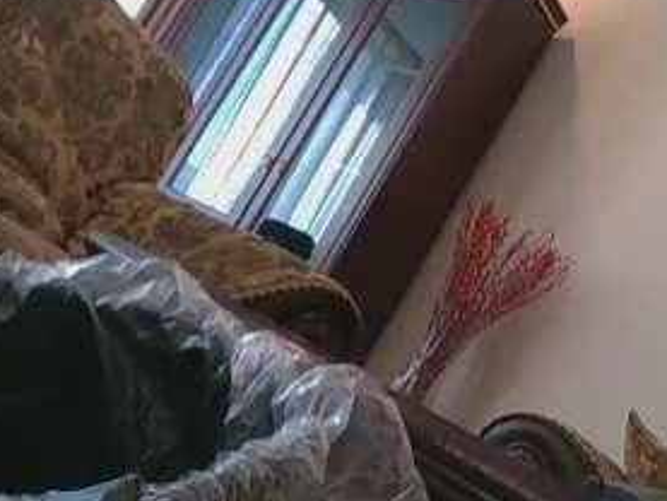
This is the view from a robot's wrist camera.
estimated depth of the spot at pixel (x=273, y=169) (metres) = 3.18
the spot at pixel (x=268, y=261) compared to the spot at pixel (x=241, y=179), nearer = spot at pixel (x=268, y=261)
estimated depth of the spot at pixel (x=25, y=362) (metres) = 0.37
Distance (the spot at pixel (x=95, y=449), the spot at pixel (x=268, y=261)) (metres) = 1.27
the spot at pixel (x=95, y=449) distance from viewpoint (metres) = 0.36
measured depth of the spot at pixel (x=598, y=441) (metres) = 2.57
